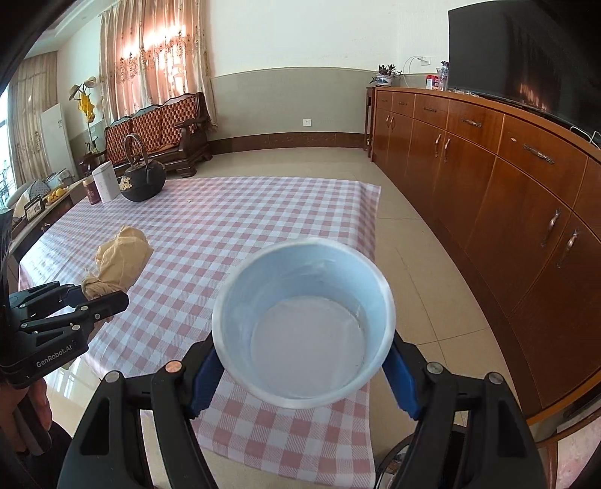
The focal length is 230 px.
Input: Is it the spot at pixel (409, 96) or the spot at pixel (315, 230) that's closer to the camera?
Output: The spot at pixel (315, 230).
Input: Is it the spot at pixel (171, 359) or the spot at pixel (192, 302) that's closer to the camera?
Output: The spot at pixel (171, 359).
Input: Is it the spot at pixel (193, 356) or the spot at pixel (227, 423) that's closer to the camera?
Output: The spot at pixel (193, 356).
